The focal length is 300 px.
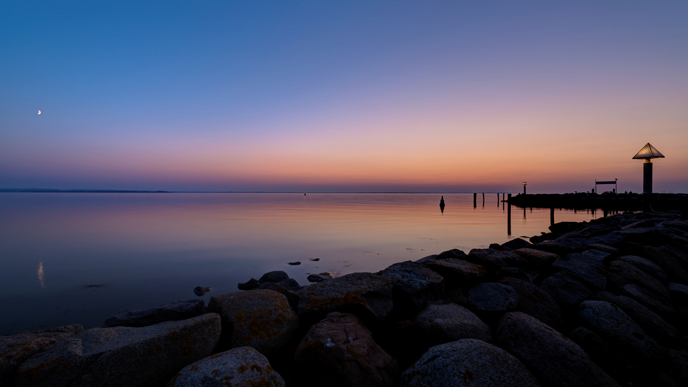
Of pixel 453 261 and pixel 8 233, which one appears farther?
pixel 8 233

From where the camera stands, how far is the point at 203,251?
15195mm

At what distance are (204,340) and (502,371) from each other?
10.7 feet

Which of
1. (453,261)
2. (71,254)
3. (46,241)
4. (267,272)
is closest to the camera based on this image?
(453,261)

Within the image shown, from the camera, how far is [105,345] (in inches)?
130

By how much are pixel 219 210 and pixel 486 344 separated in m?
41.7

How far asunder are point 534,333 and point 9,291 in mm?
13975

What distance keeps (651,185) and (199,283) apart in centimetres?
2427

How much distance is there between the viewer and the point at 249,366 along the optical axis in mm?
2973

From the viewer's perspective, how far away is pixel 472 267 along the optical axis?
5.86m

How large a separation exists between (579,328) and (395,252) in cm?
1129

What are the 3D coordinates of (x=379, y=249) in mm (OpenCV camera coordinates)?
(1867, 2956, 15875)

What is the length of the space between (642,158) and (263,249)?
2204 centimetres

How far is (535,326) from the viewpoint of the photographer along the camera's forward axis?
3742 millimetres

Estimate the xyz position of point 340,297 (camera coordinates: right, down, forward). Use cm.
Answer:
(-6, 152, 443)

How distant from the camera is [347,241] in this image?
60.2 ft

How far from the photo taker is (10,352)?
327 centimetres

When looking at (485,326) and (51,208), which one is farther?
(51,208)

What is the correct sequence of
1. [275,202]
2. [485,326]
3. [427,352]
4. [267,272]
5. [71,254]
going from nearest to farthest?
[427,352], [485,326], [267,272], [71,254], [275,202]

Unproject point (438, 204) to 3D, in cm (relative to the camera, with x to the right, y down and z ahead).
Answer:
(2056, 229, 6575)

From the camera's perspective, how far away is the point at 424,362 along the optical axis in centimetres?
319

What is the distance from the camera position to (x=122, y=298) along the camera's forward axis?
8.98 m
